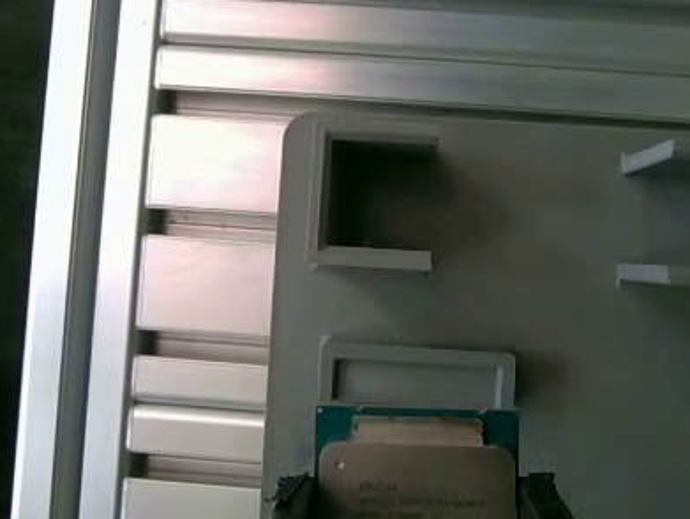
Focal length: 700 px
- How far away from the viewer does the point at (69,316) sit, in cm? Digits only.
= 24
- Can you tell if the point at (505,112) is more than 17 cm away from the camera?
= Yes.
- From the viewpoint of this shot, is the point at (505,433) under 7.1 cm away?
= No.
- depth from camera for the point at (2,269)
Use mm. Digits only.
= 1094
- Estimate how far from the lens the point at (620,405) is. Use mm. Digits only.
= 218
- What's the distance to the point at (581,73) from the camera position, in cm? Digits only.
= 22
